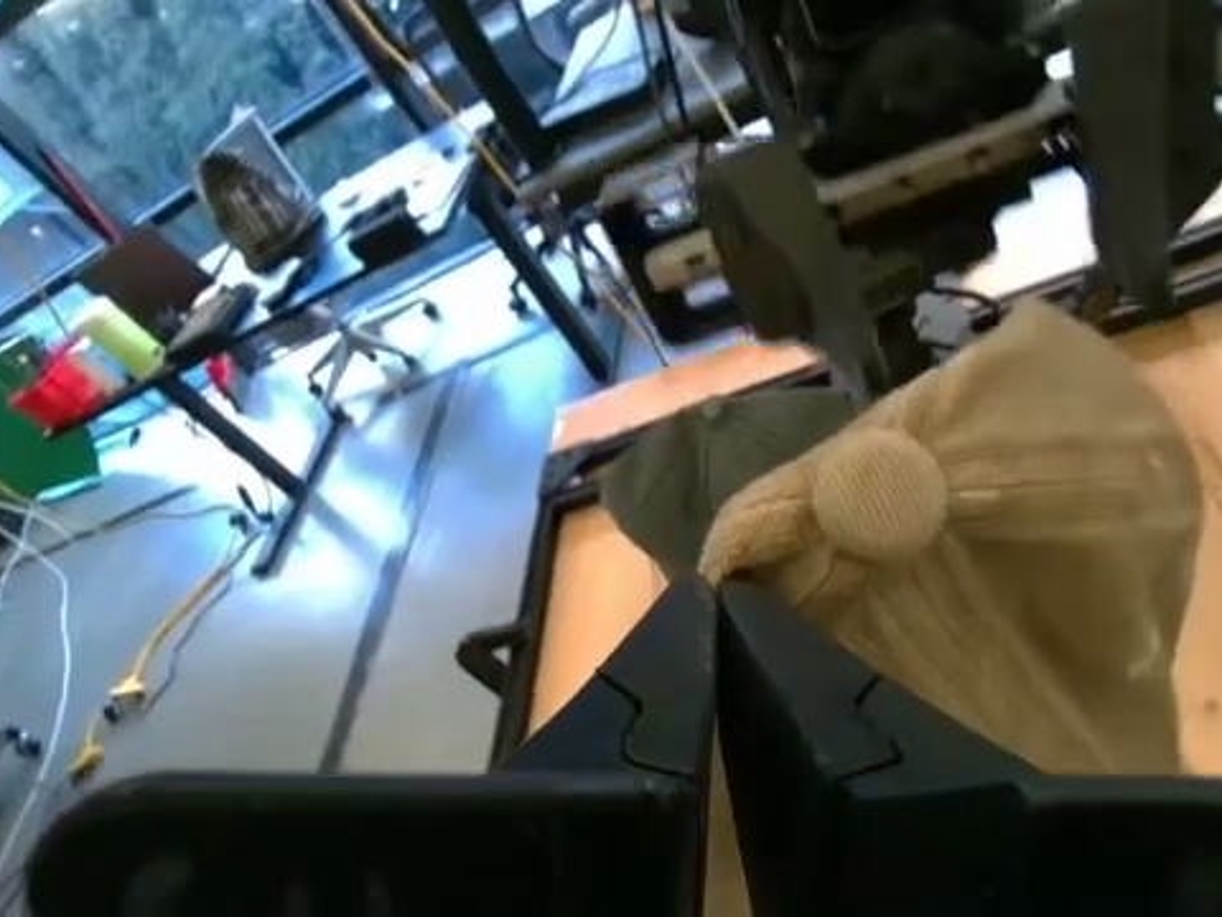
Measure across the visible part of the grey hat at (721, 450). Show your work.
Real size ≈ 14.4 cm
Endpoints: (630, 539), (784, 390)
Size in the image = √((784 - 630)² + (539 - 390)²) = 214 px
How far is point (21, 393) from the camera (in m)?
2.439
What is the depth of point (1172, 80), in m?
0.187
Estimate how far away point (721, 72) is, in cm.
102.8
